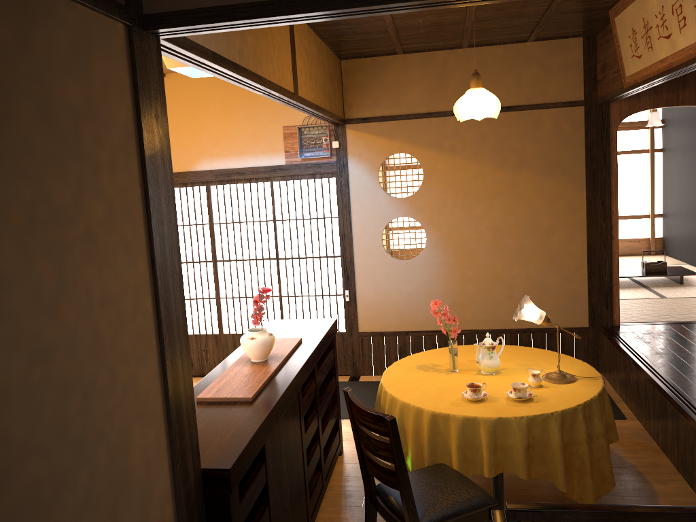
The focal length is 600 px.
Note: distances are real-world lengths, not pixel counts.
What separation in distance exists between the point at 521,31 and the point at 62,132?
4.35m

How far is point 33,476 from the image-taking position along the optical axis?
1299 mm

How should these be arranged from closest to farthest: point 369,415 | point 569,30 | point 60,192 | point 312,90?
point 60,192, point 369,415, point 312,90, point 569,30

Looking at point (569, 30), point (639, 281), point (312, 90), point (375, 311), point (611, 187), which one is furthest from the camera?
point (639, 281)

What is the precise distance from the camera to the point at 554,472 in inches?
121

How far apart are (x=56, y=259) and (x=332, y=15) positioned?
1.04 meters

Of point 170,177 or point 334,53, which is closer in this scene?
point 170,177

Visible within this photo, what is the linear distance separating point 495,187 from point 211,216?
2.78 metres

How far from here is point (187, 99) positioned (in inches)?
231

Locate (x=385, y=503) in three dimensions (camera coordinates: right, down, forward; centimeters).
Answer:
(17, 123, 284)

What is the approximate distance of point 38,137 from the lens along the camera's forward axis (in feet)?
4.48

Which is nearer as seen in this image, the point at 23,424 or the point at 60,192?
the point at 23,424

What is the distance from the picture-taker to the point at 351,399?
8.99 feet

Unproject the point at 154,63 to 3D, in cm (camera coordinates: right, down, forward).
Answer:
(-61, -57, 191)

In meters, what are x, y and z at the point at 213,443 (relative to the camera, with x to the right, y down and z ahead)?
(-0.52, 0.77, 2.32)

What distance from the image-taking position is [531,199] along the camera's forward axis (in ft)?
18.0

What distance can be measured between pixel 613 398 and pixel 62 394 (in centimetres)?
465

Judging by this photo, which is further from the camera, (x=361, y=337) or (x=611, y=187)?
(x=361, y=337)

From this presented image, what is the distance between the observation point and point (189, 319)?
839 cm

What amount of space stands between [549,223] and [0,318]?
4978 millimetres

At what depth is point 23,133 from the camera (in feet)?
4.32

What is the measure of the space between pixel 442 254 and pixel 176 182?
2.71m

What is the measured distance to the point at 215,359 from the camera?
621 centimetres
